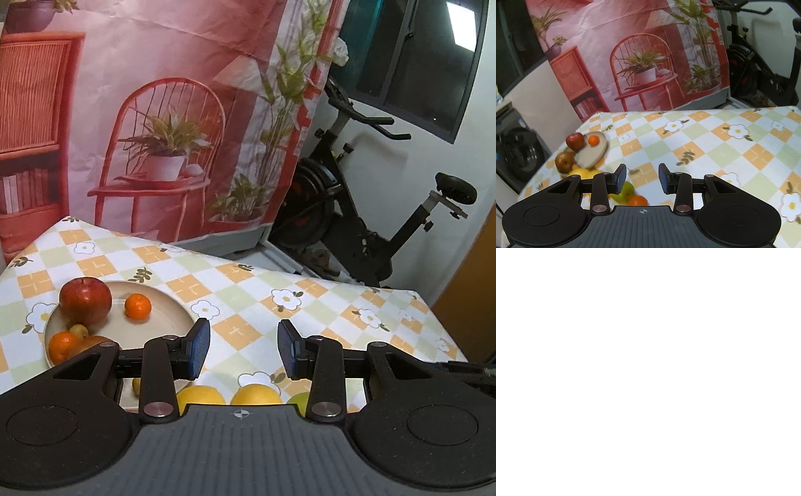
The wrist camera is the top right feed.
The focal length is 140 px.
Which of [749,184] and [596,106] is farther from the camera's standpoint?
[596,106]

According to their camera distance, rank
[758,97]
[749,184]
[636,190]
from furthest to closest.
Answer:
[758,97] → [636,190] → [749,184]

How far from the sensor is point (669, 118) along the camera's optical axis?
44.3 centimetres

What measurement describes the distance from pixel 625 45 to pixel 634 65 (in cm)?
14.6

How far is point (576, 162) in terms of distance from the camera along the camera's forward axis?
16.18 inches

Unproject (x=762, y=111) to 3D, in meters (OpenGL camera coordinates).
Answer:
(0.349, 0.063, -0.300)

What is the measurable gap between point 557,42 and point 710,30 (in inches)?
42.13

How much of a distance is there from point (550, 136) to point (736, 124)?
1.48m

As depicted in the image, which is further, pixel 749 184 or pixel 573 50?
pixel 573 50

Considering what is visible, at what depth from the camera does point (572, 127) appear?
1.23 metres

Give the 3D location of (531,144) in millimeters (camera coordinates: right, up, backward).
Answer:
(-1033, -104, -1033)

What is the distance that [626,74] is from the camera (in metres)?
0.84

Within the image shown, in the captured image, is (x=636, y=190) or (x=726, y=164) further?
(x=636, y=190)

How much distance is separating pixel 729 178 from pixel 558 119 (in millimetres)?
1341

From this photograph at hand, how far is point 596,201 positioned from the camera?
62 mm

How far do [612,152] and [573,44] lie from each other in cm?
71.6

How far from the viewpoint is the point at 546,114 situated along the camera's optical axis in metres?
1.09

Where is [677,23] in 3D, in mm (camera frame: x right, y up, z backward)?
(236, 737, -720)

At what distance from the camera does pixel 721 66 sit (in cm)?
93.2

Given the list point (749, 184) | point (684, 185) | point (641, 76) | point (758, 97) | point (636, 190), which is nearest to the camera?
point (684, 185)

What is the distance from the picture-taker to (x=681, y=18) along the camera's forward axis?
0.70 m

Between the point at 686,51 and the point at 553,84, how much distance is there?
108.7cm

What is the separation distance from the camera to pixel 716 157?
0.26 metres
